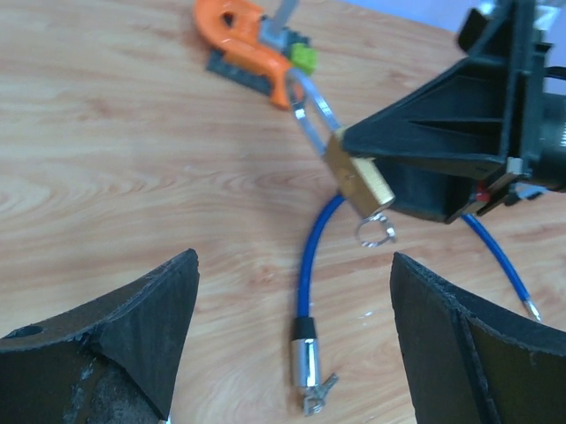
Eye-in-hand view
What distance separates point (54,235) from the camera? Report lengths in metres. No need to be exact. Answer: 0.31 m
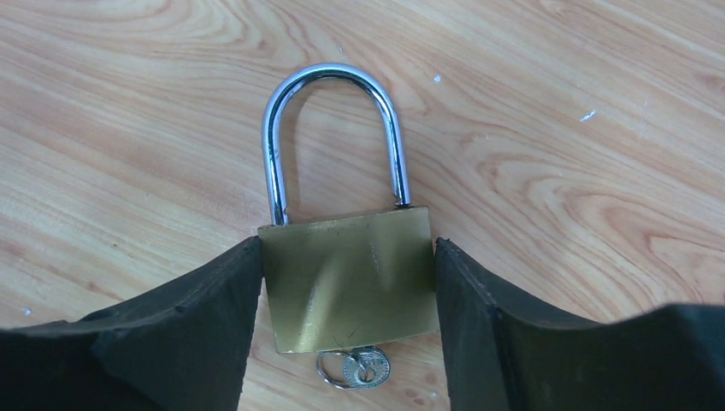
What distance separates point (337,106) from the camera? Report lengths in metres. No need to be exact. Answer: 0.15 m
